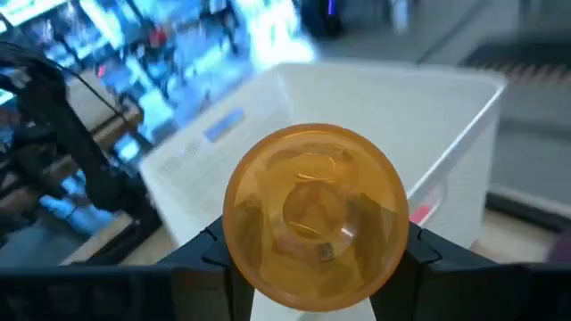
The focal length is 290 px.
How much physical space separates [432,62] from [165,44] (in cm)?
280.7

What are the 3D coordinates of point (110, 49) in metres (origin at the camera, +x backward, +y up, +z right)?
(-3.086, 1.201, -1.880)

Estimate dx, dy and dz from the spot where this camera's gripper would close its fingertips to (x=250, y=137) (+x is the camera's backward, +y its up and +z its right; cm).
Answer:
(-36.8, 5.7, -6.8)

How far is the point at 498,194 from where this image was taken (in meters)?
0.39

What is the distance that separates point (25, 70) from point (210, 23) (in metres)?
3.35

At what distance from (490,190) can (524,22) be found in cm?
265.1

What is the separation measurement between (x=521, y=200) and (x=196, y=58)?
12.003 ft

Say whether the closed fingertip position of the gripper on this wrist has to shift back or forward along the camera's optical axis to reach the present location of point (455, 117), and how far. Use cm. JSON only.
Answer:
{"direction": "forward", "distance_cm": 19.5}

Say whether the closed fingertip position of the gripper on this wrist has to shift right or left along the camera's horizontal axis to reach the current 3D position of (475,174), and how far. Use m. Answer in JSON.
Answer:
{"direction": "right", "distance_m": 0.177}

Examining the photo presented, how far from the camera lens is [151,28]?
10.581 ft

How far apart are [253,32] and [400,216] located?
389.1 cm

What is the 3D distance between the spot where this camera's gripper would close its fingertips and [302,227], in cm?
3.4

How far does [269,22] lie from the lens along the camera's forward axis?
3627 millimetres

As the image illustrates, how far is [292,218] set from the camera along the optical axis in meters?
0.08

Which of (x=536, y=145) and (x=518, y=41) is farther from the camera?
(x=518, y=41)

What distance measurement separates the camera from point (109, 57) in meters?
3.09

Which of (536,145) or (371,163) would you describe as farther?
(536,145)

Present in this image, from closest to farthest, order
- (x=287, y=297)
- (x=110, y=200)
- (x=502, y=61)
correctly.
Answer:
(x=287, y=297), (x=110, y=200), (x=502, y=61)

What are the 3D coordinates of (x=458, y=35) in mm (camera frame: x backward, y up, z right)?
(-2505, 1100, 1510)

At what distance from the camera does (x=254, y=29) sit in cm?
358.5

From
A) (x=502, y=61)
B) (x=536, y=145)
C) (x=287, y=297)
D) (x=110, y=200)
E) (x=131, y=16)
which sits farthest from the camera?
(x=131, y=16)

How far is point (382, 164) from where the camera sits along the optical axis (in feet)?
0.24

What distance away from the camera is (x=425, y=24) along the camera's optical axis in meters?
2.91

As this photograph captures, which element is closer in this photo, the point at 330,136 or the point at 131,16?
the point at 330,136

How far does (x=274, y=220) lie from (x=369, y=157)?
0.097ft

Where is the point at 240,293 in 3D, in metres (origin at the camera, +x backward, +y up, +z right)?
(-0.071, -0.033, -0.011)

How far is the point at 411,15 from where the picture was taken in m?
3.21
